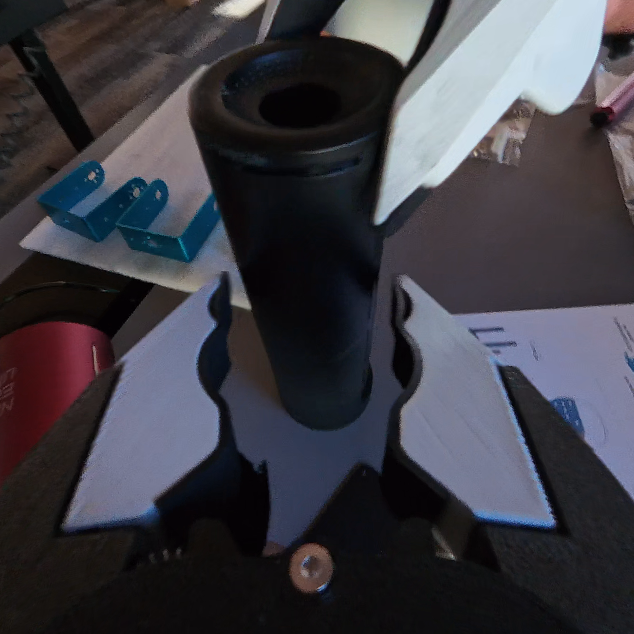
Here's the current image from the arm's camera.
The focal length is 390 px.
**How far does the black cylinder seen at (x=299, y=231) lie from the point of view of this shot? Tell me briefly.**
It's 9.8 cm away.

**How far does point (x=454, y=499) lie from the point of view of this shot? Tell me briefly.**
It's 6.4 cm away.

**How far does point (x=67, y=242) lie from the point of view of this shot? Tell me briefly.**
It's 32.1 cm away.

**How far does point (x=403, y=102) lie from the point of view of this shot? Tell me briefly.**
It's 7.9 cm away.

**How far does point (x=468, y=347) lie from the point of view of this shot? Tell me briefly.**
It's 9.7 cm away.

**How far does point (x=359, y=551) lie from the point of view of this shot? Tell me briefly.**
It's 19.4 cm away.

